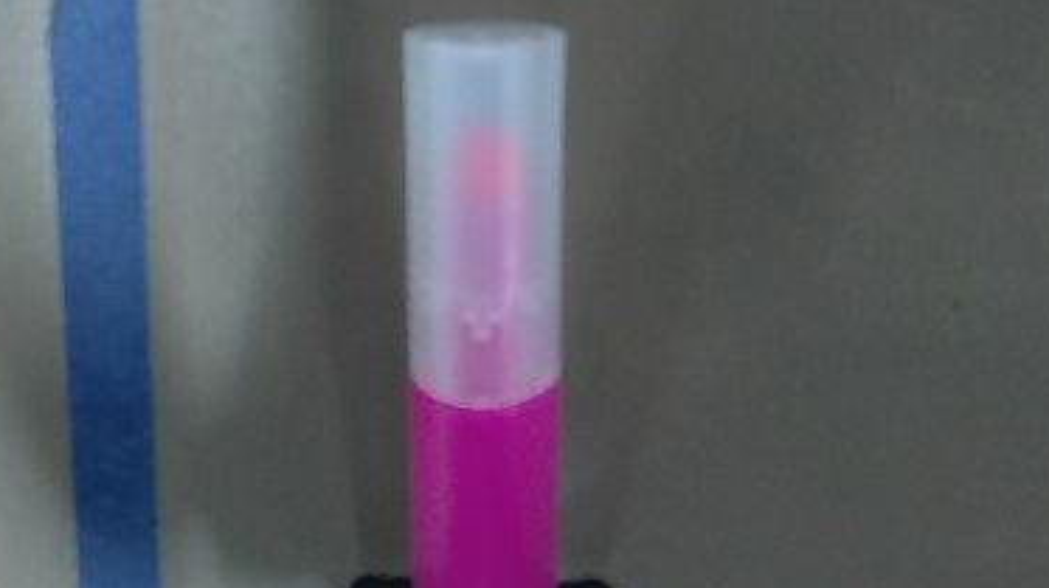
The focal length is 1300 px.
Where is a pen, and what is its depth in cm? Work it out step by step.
Location: (485, 80)
Edges: (412, 434), (558, 434)
Apparent size = 558 - 412 = 146 px
Physical size ≈ 1.5 cm
Distance = focal length × physical size / apparent size = 1300 × 1.5 / 146 = 13.4 cm
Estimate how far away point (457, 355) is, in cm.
13.0
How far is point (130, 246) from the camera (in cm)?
14.8
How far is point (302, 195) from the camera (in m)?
0.15
